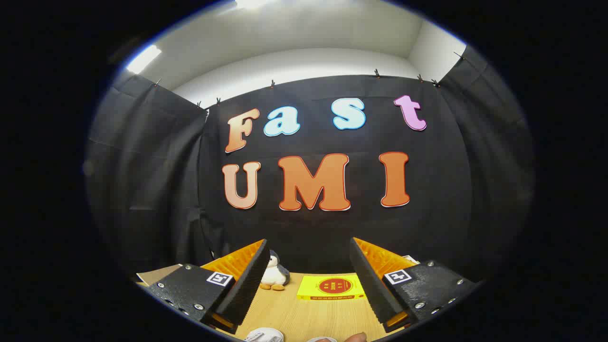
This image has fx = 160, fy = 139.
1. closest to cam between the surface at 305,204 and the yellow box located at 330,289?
The yellow box located at 330,289
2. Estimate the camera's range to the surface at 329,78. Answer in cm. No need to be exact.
Approx. 87 centimetres
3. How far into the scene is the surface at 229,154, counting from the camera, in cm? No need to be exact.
Approx. 95 centimetres
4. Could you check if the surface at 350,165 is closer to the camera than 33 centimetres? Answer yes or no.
No
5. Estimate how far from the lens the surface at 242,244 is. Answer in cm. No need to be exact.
Approx. 84 centimetres
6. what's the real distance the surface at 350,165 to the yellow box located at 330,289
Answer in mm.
Approx. 644 millimetres
